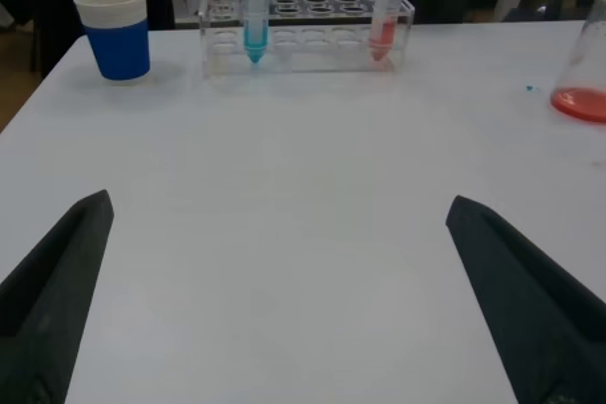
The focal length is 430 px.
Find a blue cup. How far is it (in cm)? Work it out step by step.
Position in the image: (109, 5)
Opposite edges: (87, 35), (147, 32)
Apparent span = sqrt((147 - 87)^2 + (35 - 32)^2) = 60 px
Real span ≈ 6.3 cm
Distance = focal length * real span / apparent span = 430 * 6.3 / 60 = 45.1 cm
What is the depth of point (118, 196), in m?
0.35
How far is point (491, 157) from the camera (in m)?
0.38
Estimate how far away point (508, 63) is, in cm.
52.1
